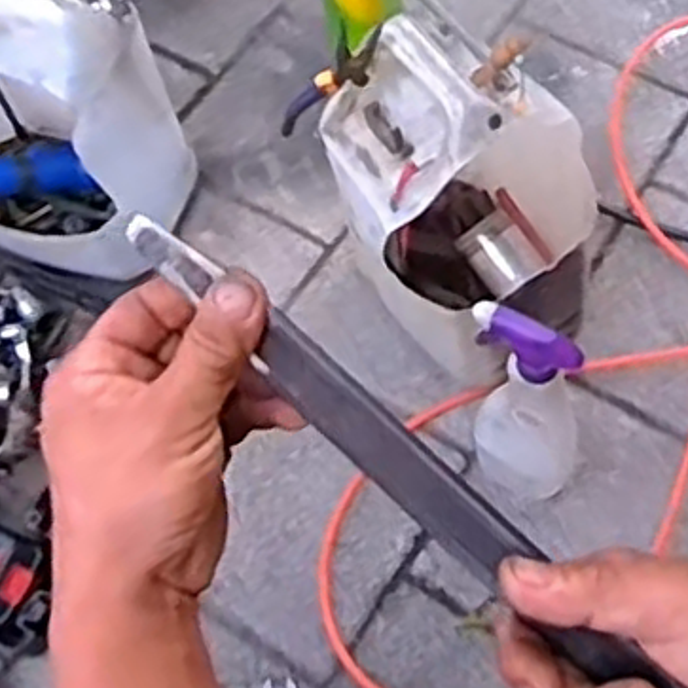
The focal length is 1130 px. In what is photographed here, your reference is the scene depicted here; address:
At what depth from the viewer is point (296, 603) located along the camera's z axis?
1.052 meters

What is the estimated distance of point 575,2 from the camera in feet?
4.354

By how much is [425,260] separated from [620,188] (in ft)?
0.763

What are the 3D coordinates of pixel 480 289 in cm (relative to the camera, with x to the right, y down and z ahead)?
(13.9, -5.6, 114.0)

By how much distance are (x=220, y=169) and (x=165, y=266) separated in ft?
2.606

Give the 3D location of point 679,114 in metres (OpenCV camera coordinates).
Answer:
(0.377, -0.257, 1.233)

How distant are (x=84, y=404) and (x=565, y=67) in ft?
3.211

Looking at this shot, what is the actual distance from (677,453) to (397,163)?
39.5cm

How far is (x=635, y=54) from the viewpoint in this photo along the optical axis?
125.7cm

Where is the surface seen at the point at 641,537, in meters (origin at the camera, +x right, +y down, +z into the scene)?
(0.270, 0.175, 1.021)

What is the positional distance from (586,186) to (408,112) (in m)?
0.184

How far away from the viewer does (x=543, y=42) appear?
1.316m

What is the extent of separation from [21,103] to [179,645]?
906 mm

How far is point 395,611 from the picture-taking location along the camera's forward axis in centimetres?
104.1

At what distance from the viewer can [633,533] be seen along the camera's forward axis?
1.023 meters

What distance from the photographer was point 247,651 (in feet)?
3.368

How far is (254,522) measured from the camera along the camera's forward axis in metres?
1.104

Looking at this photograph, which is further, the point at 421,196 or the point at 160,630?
the point at 421,196

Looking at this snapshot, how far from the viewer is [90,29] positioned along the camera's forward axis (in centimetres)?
96.4
